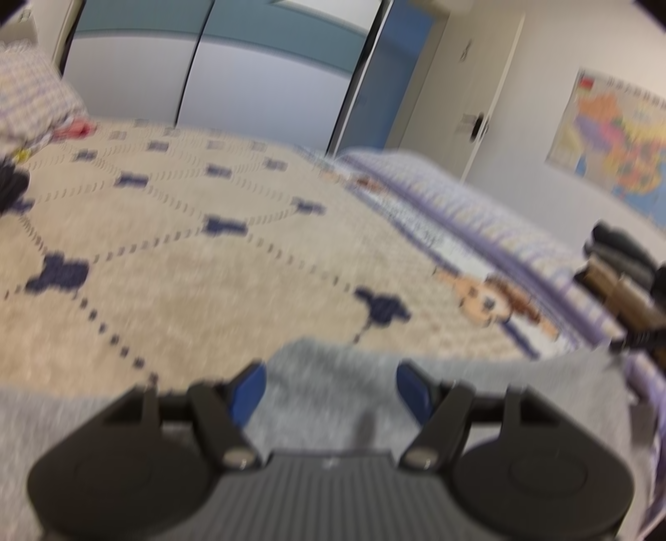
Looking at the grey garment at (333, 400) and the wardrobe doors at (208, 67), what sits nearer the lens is the grey garment.
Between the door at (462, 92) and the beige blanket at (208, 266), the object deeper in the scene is the door.
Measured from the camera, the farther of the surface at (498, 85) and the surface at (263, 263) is the surface at (498, 85).
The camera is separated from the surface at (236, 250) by 0.31 m.
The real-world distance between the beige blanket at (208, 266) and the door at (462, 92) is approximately 2.31 m.
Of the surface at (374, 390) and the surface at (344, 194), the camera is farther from the surface at (344, 194).
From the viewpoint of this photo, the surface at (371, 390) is 0.18 m away.
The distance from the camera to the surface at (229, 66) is 1.19 m.
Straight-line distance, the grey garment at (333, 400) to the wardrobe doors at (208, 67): 1.65 m.
